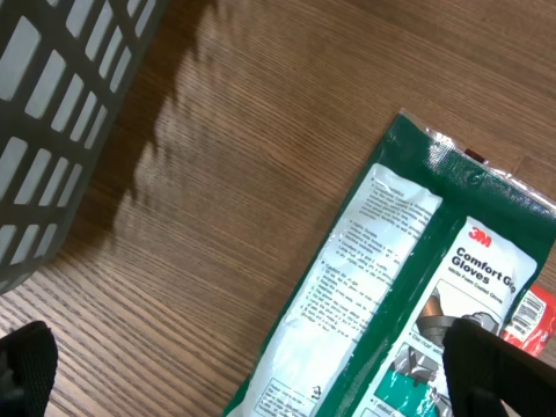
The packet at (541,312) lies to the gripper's right.
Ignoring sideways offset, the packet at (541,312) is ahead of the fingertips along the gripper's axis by 127 millimeters.
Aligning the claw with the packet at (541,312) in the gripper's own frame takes 198 millimeters right and 102 millimeters down.
